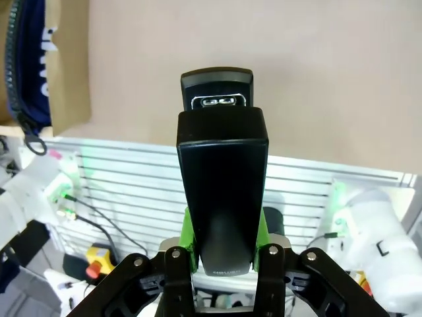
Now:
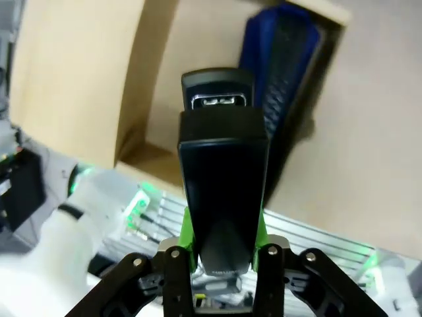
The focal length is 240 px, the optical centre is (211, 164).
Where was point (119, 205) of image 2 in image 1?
[38, 185]
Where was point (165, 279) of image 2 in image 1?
on the gripper
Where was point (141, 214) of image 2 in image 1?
[65, 195]
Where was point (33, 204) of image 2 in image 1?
[41, 238]
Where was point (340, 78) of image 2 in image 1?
out of view
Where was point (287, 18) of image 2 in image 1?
out of view
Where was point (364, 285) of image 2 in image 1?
[336, 235]
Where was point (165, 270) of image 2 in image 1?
on the gripper
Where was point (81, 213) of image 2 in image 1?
[3, 191]
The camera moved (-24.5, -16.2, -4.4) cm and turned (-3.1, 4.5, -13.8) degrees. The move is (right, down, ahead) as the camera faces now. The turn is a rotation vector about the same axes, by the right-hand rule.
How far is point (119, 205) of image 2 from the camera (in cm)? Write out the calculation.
Same point in image 1: (38, 185)
Lens distortion: too large to triangulate
Depth by eye ≈ 47.5 cm
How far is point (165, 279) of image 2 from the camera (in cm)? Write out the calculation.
Same point in image 1: it moves with the camera, so can't triangulate
Depth by eye ≈ 9.0 cm
